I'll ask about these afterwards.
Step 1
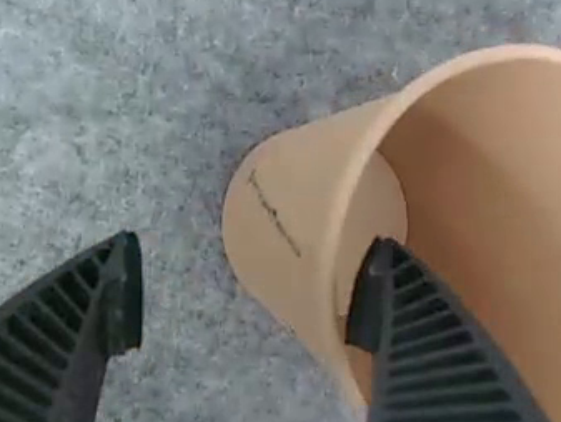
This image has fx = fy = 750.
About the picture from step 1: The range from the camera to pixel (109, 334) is 12.0 centimeters.
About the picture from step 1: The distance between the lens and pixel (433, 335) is 11.0 centimeters.
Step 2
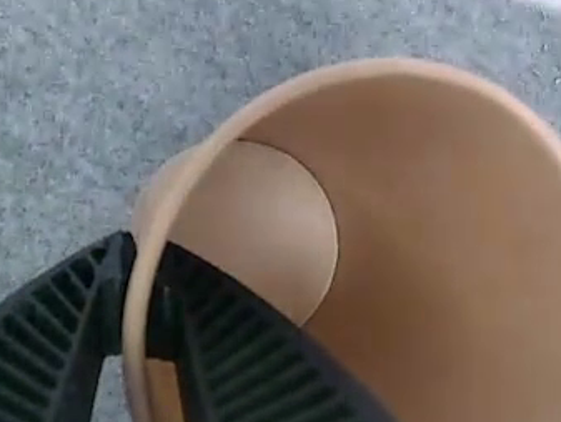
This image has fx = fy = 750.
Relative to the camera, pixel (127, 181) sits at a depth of 32.4 centimeters.
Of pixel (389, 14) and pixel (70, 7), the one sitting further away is pixel (389, 14).
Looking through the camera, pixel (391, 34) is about 42.2 centimeters away.
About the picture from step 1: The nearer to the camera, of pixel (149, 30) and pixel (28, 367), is pixel (28, 367).
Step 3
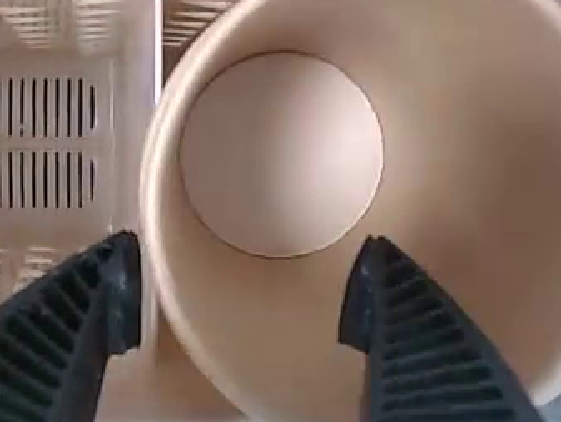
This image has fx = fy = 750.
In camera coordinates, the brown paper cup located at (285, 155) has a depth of 20.5 centimeters.
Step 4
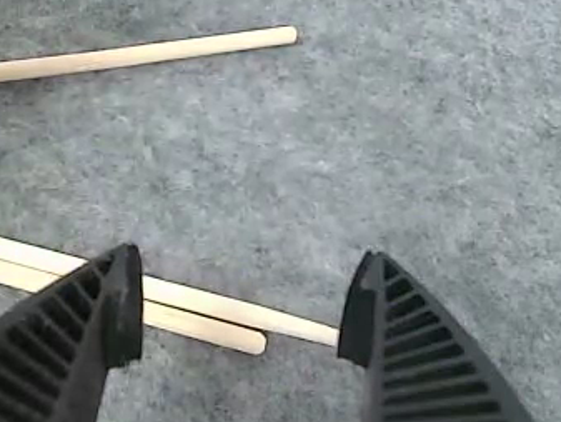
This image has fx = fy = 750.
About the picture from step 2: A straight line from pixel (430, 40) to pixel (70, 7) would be 20.9 centimeters long.
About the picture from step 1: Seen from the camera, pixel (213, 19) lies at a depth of 19.8 centimeters.
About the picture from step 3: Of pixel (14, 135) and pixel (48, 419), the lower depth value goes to pixel (48, 419).
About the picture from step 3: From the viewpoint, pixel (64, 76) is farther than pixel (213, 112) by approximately 7.3 centimeters.
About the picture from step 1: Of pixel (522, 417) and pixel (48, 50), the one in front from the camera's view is pixel (522, 417).
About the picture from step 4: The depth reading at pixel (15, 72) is 20.8 centimeters.
